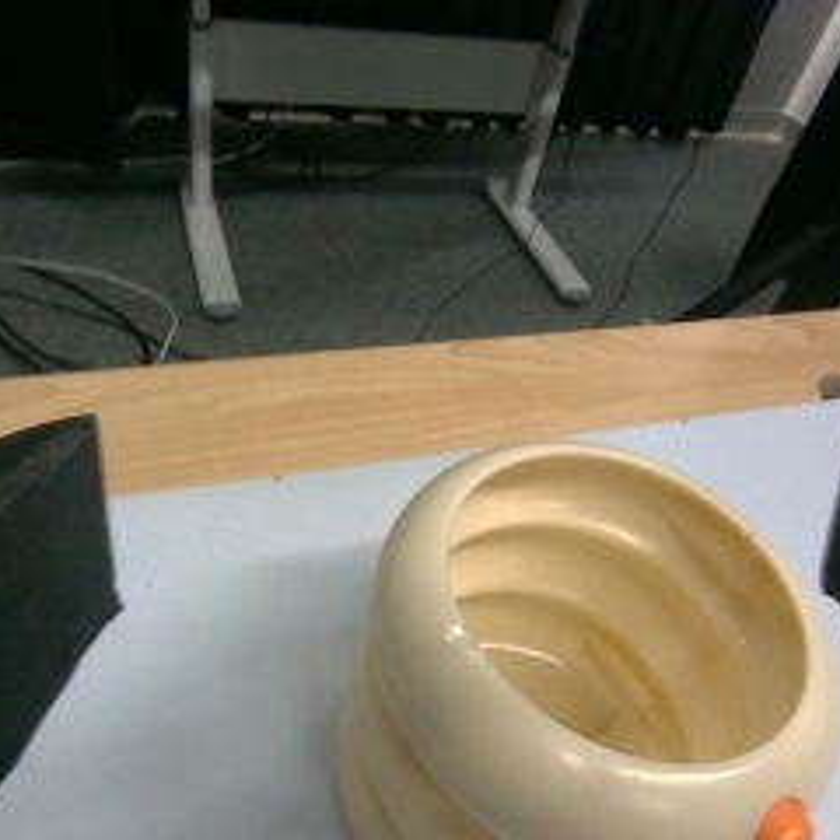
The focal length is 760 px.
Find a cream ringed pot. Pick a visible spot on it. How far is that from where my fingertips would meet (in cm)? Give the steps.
Where the fingertips would meet: at (460, 472), depth ≈ 11.4 cm
Cream ringed pot: at (593, 698), depth ≈ 23.5 cm
Forward = object depth − fingertip depth = 23.5 − 11.4 = 12.1 cm
Right of the fingertips ≈ 5.2 cm
Down from the fingertips ≈ 7.8 cm
Straight-line distance = √(forward² + right² + down²) = √(12.1² + 5.2² + 7.8²) = 15.3 cm
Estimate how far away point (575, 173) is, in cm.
215.8
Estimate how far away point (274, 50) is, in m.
1.50
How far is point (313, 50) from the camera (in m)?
1.52
